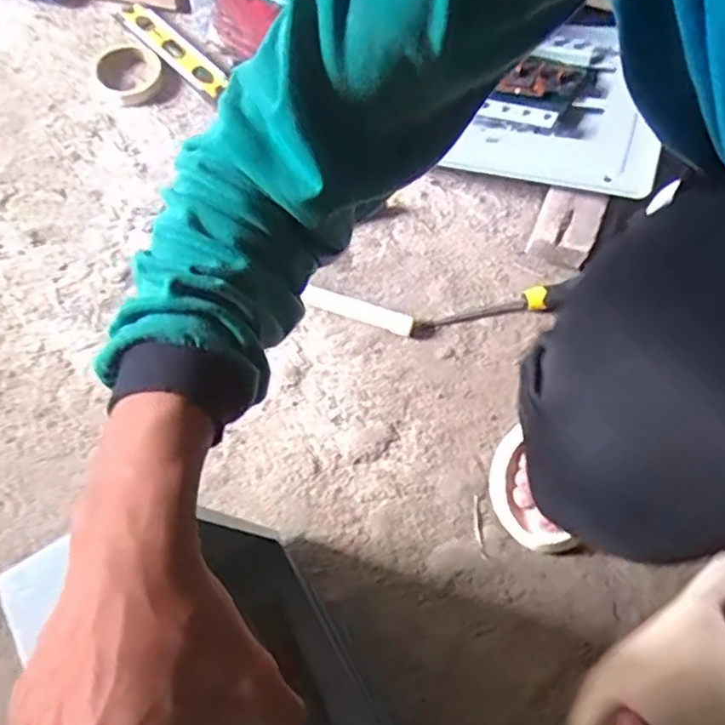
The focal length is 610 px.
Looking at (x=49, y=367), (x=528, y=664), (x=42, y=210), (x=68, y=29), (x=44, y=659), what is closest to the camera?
(x=44, y=659)

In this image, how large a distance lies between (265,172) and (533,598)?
0.463 metres

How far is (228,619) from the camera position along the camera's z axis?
238 mm

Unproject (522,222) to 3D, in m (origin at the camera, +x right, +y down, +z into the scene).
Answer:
(0.190, -0.167, 0.725)

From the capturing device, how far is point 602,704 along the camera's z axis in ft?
1.576

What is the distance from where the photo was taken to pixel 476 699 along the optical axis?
536 millimetres

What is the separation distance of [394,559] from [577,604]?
0.173 m

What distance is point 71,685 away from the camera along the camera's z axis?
22.3 centimetres

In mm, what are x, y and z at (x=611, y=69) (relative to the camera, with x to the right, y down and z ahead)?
(301, -355, 735)

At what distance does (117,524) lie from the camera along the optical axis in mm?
233

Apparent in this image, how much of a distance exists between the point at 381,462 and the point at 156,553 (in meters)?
0.395

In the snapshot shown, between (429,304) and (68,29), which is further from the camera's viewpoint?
(68,29)

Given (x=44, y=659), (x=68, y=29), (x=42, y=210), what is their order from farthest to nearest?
(x=68, y=29)
(x=42, y=210)
(x=44, y=659)

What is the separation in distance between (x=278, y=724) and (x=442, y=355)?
1.502ft

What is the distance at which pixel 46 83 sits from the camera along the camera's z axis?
0.773m

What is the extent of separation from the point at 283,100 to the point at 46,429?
0.481 metres

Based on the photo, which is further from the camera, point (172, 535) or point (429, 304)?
point (429, 304)

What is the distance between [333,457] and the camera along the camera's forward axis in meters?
0.616

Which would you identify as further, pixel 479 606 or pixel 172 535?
pixel 479 606

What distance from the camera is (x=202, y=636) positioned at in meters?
0.230

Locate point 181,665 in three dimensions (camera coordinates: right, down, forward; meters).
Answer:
(-0.066, 0.111, 0.223)

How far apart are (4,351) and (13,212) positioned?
18.5cm

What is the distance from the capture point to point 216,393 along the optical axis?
0.271 meters
